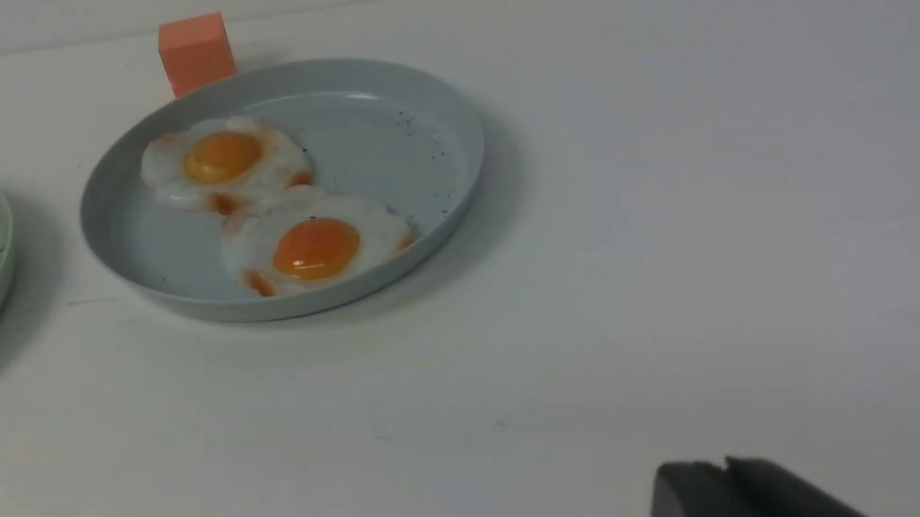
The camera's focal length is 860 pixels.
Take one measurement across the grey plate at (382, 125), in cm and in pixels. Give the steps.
Real span ~ 18.6 cm
Edges: (86, 241), (482, 141)
Apparent span = sqrt((482 - 86)**2 + (241 - 141)**2) = 408 px
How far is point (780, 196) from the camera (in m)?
0.36
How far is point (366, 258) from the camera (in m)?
0.36
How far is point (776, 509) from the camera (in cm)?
9.5
